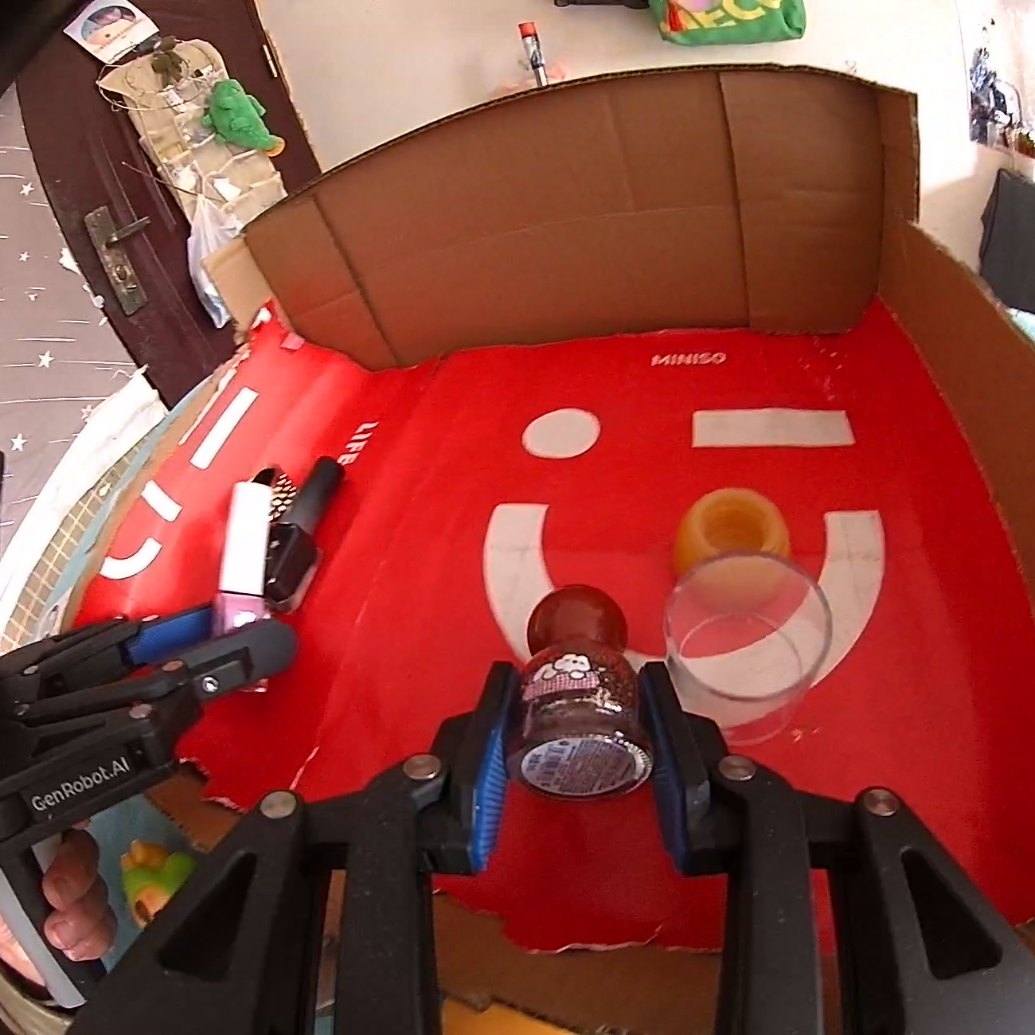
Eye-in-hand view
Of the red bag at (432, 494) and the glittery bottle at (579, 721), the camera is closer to the glittery bottle.
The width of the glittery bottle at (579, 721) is 2.5 cm.
